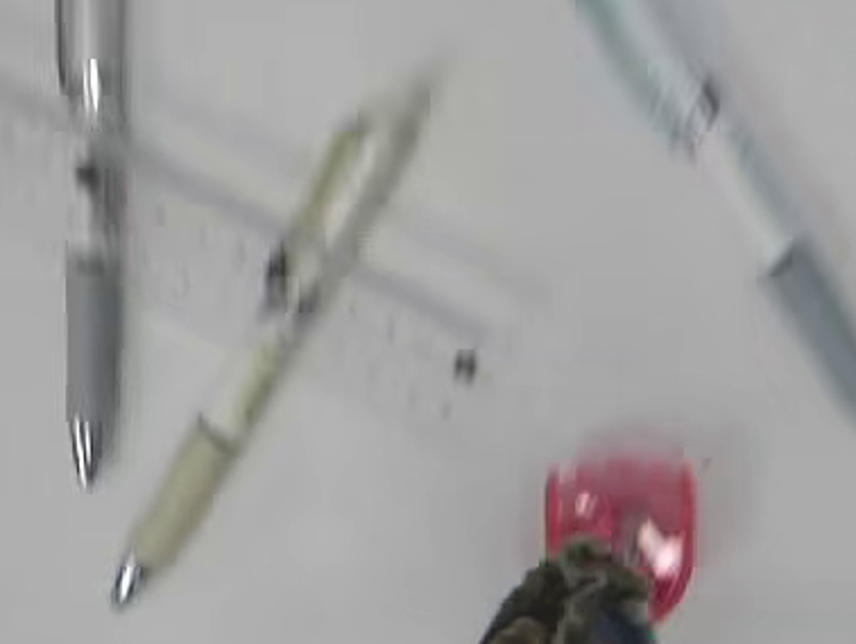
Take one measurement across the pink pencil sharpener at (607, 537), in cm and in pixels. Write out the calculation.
True size ≈ 3.8 cm
Opposite edges: (544, 537), (696, 537)
Apparent size = 696 − 544 = 152 px
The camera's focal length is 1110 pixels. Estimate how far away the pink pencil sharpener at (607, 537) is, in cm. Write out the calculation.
Depth = focal length × true size / apparent size = 1110 × 3.8 / 152 = 27.8 cm
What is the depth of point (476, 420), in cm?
28.4
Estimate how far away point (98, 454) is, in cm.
29.5
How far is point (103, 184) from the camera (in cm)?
27.4
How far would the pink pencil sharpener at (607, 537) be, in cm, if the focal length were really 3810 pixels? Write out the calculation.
Depth = focal length × true size / apparent size = 3810 × 3.8 / 152 = 95.2 cm
